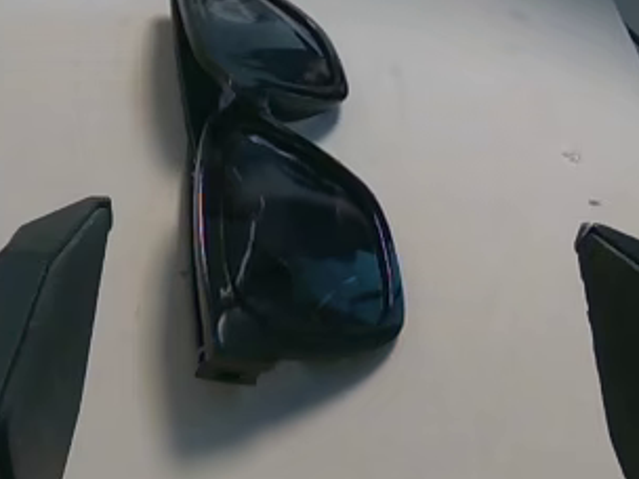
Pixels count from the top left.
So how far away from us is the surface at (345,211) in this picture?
~20.7 cm
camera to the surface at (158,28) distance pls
~25.8 cm
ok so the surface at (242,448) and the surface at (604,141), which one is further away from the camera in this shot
The surface at (604,141)
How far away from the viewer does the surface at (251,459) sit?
~17.2 cm
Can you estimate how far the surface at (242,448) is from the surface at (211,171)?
~6.3 cm
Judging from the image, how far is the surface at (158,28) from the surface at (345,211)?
~9.7 cm
